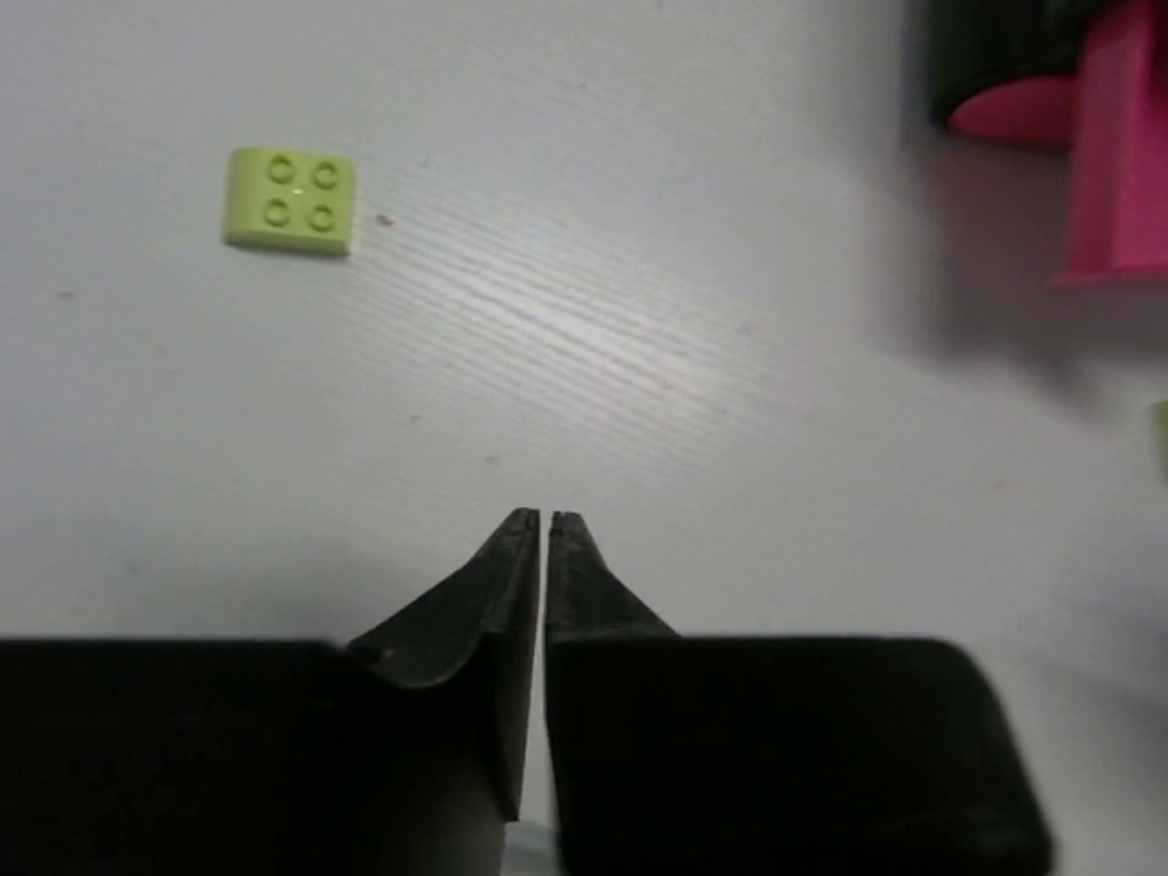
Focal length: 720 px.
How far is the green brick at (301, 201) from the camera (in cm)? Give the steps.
True size ≈ 4.5 cm
Opposite edges: (229, 194), (350, 206)
Size in the image = sqrt((350 - 229)^2 + (206 - 194)^2) = 122 px
Distance = focal length * true size / size in the image = 720 * 4.5 / 122 = 26.6 cm
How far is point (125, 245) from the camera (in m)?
0.269
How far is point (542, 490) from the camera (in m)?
0.295
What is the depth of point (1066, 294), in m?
0.340
